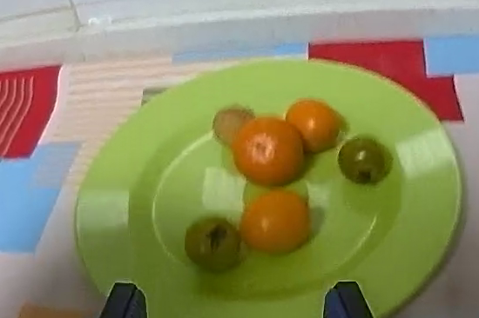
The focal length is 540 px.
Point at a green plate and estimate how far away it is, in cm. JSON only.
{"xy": [427, 215], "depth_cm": 26.0}
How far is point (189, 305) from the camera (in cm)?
25.1
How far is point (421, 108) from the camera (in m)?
0.313
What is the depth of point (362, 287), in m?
0.240
